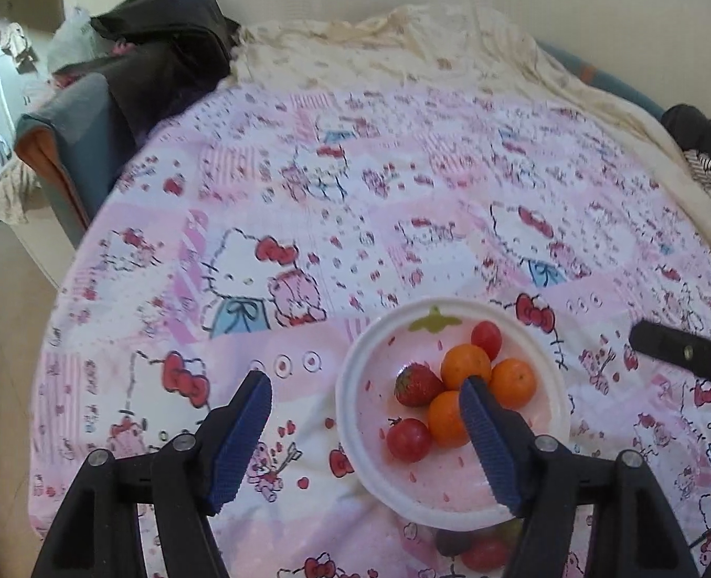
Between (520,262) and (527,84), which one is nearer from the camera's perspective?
(520,262)

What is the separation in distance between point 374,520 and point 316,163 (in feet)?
1.37

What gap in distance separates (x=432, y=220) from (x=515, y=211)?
4.80 inches

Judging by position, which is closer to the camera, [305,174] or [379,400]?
[379,400]

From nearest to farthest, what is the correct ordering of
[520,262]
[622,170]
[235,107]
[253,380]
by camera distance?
[253,380] < [520,262] < [235,107] < [622,170]

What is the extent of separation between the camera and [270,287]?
0.28 meters

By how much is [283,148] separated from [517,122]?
0.53 metres

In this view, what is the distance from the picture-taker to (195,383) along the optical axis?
0.709 ft

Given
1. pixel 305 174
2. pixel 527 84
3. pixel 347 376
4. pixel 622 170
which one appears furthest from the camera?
pixel 527 84

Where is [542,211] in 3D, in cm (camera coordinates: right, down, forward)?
(25.9, -10.9, 38.7)

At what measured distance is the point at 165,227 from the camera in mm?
297

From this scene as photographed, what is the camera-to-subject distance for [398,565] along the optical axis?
0.16 meters

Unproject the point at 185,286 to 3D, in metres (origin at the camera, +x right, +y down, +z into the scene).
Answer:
(-0.154, -0.003, 0.265)

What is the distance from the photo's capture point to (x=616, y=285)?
304mm

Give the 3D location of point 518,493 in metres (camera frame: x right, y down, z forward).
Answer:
(0.038, 0.049, 0.058)

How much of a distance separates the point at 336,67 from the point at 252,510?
1018 millimetres

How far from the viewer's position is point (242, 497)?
0.597 feet

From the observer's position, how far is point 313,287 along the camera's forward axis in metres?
0.29

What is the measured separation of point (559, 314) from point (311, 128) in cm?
46.6

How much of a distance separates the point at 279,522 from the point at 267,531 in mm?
11

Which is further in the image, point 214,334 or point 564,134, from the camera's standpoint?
point 564,134

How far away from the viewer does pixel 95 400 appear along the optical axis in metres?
0.19

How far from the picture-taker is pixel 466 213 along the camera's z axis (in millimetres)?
377
